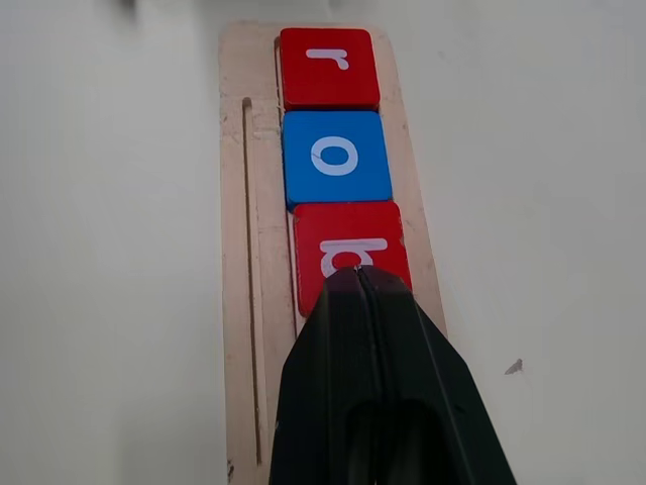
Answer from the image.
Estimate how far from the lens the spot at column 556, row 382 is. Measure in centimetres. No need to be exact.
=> 12
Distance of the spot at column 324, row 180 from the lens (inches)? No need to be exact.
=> 5
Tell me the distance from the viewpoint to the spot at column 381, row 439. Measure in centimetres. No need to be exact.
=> 6
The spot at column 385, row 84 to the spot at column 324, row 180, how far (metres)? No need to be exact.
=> 0.05
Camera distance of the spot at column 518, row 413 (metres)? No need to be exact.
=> 0.11
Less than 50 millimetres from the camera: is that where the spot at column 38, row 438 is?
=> no
